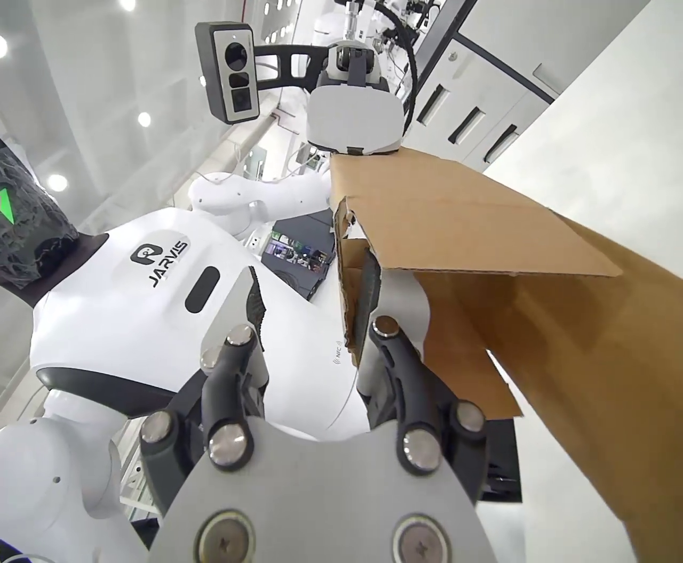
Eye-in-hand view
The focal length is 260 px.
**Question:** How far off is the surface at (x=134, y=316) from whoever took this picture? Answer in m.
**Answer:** 0.285m

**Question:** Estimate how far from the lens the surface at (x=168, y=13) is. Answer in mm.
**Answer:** 3308mm

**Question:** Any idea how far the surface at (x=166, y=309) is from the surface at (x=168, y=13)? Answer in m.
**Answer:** 5.245m

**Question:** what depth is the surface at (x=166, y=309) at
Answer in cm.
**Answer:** 29.5cm

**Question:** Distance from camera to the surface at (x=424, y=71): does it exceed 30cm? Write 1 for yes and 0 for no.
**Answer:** 1

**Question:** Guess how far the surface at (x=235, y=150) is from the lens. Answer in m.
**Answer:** 5.842m

